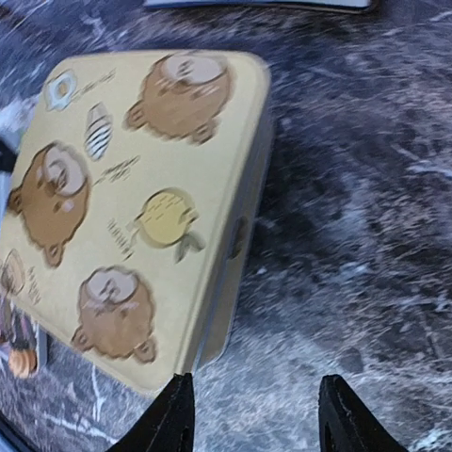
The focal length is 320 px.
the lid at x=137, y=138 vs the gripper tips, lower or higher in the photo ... higher
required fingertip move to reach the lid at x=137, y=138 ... left: 6.5 centimetres, up: 6.0 centimetres and forward: 10.6 centimetres
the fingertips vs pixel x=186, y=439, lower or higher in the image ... higher
